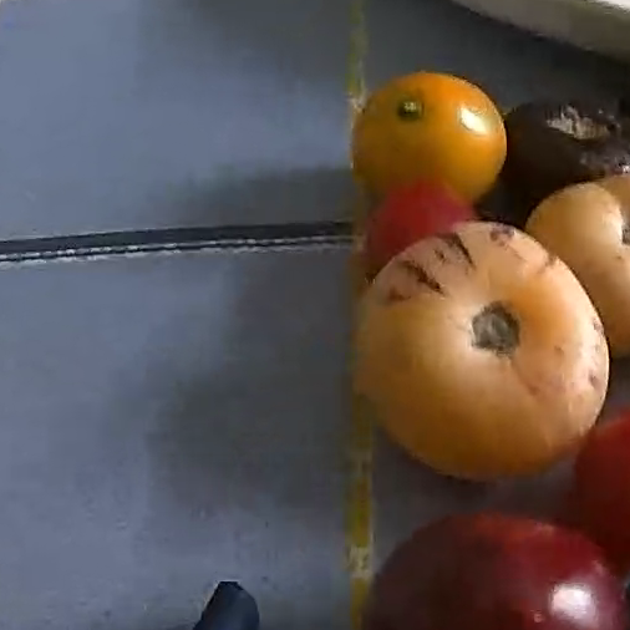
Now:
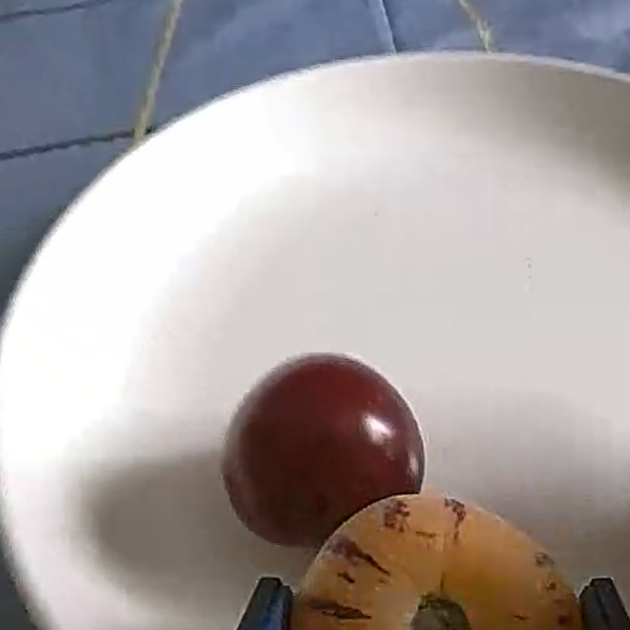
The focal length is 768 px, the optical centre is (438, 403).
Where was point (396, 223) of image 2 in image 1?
out of view
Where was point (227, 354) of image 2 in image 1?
out of view
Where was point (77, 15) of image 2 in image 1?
out of view
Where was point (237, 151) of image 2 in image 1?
out of view
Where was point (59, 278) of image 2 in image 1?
out of view
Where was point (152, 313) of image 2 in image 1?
out of view
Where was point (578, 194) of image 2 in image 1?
out of view
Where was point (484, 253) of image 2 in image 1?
out of view
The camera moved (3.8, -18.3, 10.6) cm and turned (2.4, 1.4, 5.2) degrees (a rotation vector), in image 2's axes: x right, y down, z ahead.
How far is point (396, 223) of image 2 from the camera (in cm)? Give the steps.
In image 1: out of view, so can't triangulate
Depth ~ 24.1 cm
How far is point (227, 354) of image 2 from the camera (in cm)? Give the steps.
In image 1: out of view, so can't triangulate
Depth ~ 20.3 cm
